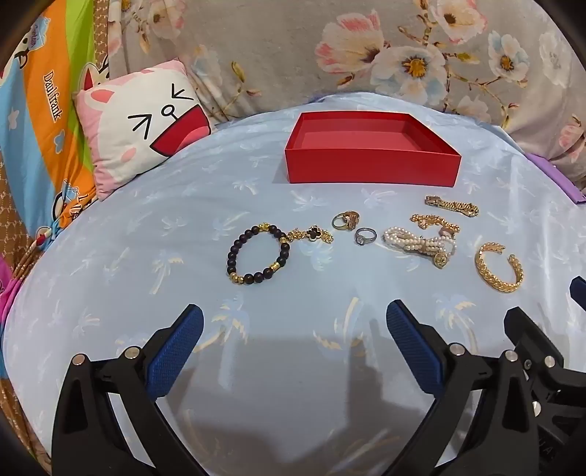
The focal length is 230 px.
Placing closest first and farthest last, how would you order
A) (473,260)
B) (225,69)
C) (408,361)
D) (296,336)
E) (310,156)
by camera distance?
1. (408,361)
2. (296,336)
3. (473,260)
4. (310,156)
5. (225,69)

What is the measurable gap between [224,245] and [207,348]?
10.6 centimetres

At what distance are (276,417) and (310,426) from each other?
0.068 feet

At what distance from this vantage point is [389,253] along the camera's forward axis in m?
0.186

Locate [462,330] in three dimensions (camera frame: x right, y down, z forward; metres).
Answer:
(0.122, 0.067, 0.119)

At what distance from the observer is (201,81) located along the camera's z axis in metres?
0.526

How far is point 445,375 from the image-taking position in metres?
0.054

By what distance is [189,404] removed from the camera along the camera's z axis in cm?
10.5

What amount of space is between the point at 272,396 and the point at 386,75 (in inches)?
26.12

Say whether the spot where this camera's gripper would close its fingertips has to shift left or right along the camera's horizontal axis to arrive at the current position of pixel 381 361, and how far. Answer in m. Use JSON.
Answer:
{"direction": "right", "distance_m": 0.055}

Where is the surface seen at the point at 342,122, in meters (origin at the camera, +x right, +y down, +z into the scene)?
(0.107, -0.250, 0.435)

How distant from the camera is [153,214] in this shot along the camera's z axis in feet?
0.933

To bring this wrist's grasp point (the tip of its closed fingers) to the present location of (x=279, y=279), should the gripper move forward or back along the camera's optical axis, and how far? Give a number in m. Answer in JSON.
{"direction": "forward", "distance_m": 0.048}

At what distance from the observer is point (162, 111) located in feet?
1.371

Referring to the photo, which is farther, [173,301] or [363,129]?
[363,129]

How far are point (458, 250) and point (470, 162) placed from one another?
10.92 inches

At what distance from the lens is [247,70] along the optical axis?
0.482 m

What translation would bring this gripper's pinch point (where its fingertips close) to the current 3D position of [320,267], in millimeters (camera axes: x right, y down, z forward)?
(22, -10, 53)

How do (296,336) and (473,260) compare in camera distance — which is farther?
(473,260)

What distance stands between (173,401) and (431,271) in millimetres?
221

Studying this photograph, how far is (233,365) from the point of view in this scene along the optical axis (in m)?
0.127

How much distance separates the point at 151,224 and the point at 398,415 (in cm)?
33.3

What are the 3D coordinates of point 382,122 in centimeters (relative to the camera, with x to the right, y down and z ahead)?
(19.4, -25.1, 41.9)

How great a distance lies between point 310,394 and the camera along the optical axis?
10.9 cm

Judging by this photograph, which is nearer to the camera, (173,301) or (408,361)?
(408,361)

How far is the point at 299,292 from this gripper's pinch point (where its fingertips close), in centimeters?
3.8

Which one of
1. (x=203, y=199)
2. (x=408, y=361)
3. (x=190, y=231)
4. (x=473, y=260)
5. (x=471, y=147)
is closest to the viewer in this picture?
(x=408, y=361)
